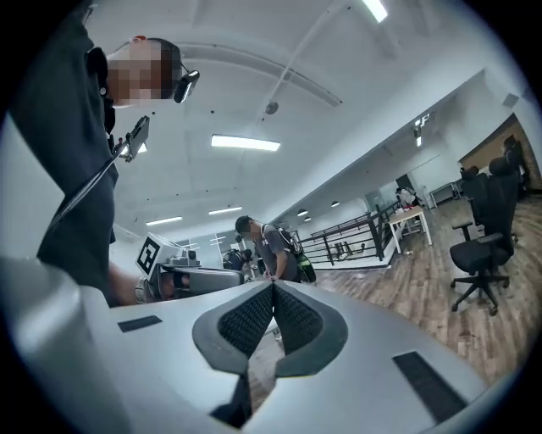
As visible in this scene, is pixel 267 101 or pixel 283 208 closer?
pixel 267 101

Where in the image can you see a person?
(273,248)

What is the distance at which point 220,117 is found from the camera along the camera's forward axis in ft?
6.488

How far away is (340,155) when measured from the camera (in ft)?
7.844

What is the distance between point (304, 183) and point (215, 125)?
2592 millimetres

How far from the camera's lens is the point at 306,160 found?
128.04 inches

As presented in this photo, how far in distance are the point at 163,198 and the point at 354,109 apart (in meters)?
5.849

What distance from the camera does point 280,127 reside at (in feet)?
8.672

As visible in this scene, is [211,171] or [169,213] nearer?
[211,171]

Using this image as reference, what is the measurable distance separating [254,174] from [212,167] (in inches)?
55.57

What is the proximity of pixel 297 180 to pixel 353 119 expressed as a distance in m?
2.127

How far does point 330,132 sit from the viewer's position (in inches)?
96.03

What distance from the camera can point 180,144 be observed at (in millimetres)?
2163

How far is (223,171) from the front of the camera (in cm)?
358.5

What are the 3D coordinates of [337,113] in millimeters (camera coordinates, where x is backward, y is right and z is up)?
(-2145, 1383, 2263)

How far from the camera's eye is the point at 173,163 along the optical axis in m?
2.511

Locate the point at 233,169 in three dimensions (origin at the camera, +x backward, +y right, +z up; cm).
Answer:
(-366.3, -122.7, 144.6)

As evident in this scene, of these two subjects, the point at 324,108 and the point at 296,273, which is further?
the point at 324,108
